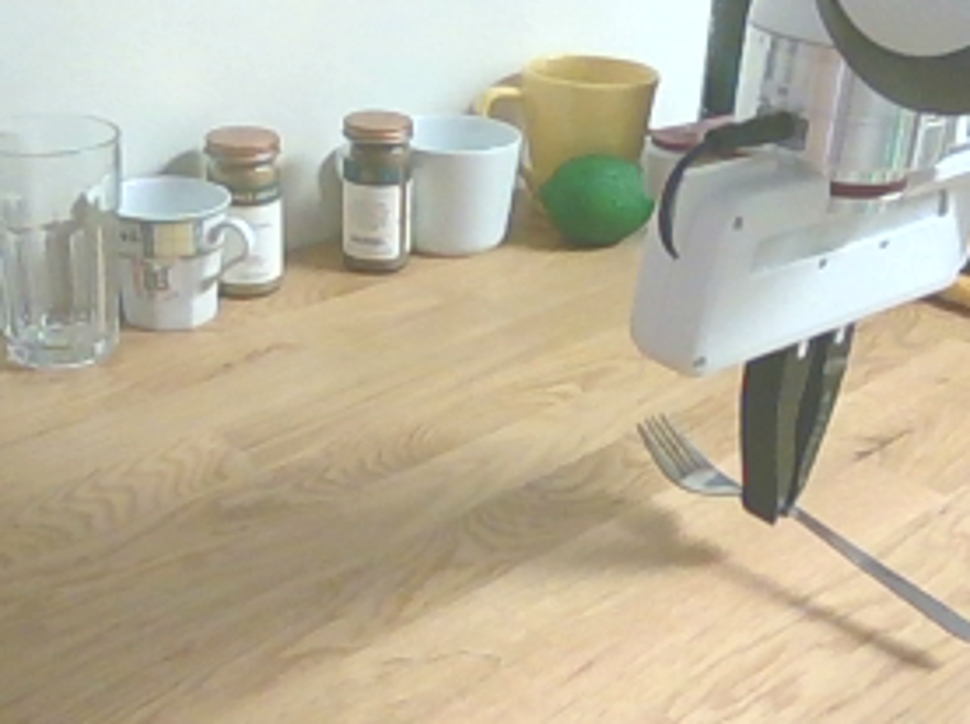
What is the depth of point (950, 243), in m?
0.626
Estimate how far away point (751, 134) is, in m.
0.522
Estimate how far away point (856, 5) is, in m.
0.408
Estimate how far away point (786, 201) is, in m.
0.529
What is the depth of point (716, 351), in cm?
53.6
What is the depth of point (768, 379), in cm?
59.8
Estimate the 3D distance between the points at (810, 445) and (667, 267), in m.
0.148
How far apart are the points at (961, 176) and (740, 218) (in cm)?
15.3
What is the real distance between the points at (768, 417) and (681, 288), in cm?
11.5
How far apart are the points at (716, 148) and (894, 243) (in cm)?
12.8
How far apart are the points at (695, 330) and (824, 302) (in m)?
0.082
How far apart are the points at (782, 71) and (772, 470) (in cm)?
18.6
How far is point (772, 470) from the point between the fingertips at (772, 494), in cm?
2.4
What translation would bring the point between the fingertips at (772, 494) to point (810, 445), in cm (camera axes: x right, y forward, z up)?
1.4, -1.6, 2.4
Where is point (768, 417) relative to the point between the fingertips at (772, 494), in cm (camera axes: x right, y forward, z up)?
-0.9, -3.1, 3.8
